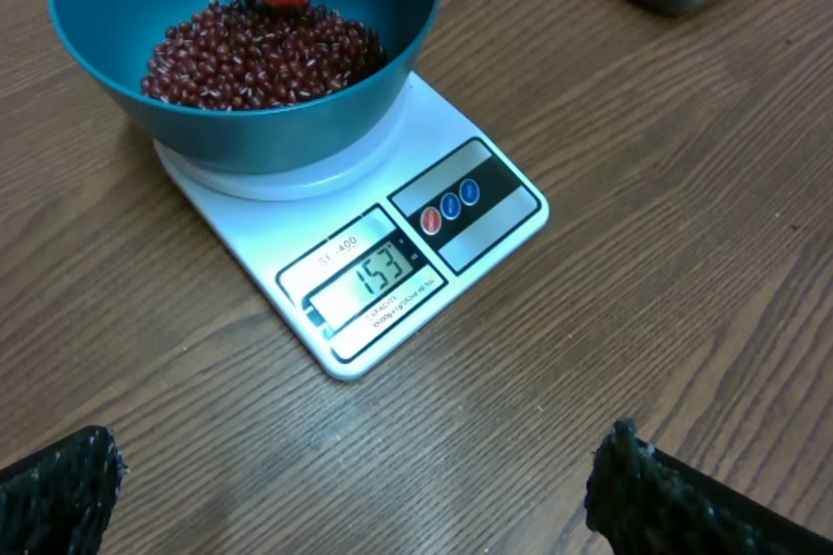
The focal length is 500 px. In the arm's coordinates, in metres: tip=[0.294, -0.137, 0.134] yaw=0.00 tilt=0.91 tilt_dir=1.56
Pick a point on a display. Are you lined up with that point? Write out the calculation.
Display: pixel (381, 269)
Where the gripper would land, going straight down: (353, 494)
Error right in the picture ≈ 0.012 m
Error up in the picture ≈ 0.103 m
Picture right, in the arm's axes = (cos(yaw), sin(yaw)) = (cos(0.00), sin(0.00)) = (1.000, 0.000)
Picture up, in the arm's axes = (-sin(yaw), cos(yaw)) = (0.000, 1.000)
Move = error right · picture right + error up · picture up = 0.012 · (1.000, 0.000) + 0.103 · (0.000, 1.000) = (0.012, 0.103) m
Target = tip + move = (0.294, -0.137) + (0.012, 0.103) = (0.306, -0.034) m
Distance to move = √(0.012² + 0.103²) = 0.104 m
Lined up (within 0.02 m)? 0.104 ≥ 0.02, so no
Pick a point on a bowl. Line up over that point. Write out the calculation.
Bowl: pixel (258, 141)
Where the gripper would land, going straight down: (353, 494)
Error right in the picture ≈ -0.041 m
Error up in the picture ≈ 0.125 m
Picture right, in the arm's axes = (cos(yaw), sin(yaw)) = (cos(0.00), sin(0.00)) = (1.000, 0.000)
Picture up, in the arm's axes = (-sin(yaw), cos(yaw)) = (0.000, 1.000)
Move = error right · picture right + error up · picture up = -0.041 · (1.000, 0.000) + 0.125 · (0.000, 1.000) = (-0.041, 0.125) m
Target = tip + move = (0.294, -0.137) + (-0.041, 0.125) = (0.253, -0.012) m
Distance to move = √((-0.041)² + 0.125²) = 0.132 m
Lined up before the move (within 0.02 m)? 0.132 ≥ 0.02, so no
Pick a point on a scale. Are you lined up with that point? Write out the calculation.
Scale: pixel (364, 236)
Where the gripper would land, going straight down: (353, 494)
Error right in the picture ≈ 0.003 m
Error up in the picture ≈ 0.120 m
Picture right, in the arm's axes = (cos(yaw), sin(yaw)) = (cos(0.00), sin(0.00)) = (1.000, 0.000)
Picture up, in the arm's axes = (-sin(yaw), cos(yaw)) = (0.000, 1.000)
Move = error right · picture right + error up · picture up = 0.003 · (1.000, 0.000) + 0.120 · (0.000, 1.000) = (0.003, 0.120) m
Target = tip + move = (0.294, -0.137) + (0.003, 0.120) = (0.297, -0.017) m
Distance to move = √(0.003² + 0.120²) = 0.120 m
Lined up (within 0.02 m)? 0.120 ≥ 0.02, so no
